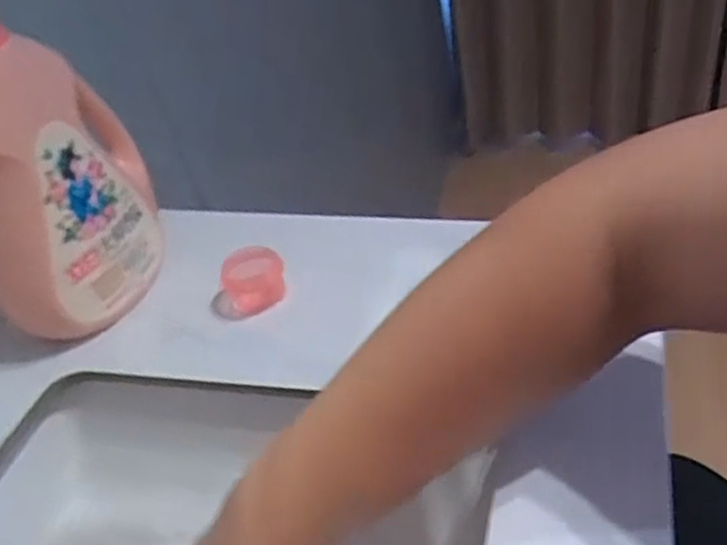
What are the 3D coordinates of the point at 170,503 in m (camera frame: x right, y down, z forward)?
(-0.125, 0.153, 0.492)

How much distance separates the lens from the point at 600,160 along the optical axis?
1.091ft

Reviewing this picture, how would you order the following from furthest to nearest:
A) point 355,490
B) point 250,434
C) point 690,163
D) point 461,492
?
point 250,434 > point 461,492 > point 355,490 > point 690,163

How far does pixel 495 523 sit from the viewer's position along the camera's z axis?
0.357m

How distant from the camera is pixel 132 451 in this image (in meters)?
0.512

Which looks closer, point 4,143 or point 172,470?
point 4,143

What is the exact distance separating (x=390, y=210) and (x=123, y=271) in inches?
20.64

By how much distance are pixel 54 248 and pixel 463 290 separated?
0.934ft

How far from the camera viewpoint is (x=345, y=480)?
35.3 cm

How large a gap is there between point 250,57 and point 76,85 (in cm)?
11.2

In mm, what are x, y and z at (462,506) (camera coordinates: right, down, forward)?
(60, 141, 421)

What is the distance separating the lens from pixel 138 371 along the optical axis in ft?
1.617

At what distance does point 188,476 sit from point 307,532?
6.45 inches

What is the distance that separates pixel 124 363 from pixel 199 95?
0.215 meters

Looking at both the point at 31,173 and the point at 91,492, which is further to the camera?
the point at 91,492

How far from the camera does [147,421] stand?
1.675ft

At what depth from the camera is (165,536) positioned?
485 millimetres

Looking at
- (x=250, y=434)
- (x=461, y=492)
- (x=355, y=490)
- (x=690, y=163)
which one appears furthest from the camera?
(x=250, y=434)

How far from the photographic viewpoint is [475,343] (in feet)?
1.090

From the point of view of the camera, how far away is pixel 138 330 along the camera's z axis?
512 millimetres

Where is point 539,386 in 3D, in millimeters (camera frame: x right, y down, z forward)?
(87, 57, 343)

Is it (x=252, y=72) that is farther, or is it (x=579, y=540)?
(x=252, y=72)

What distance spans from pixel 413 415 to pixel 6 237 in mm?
285
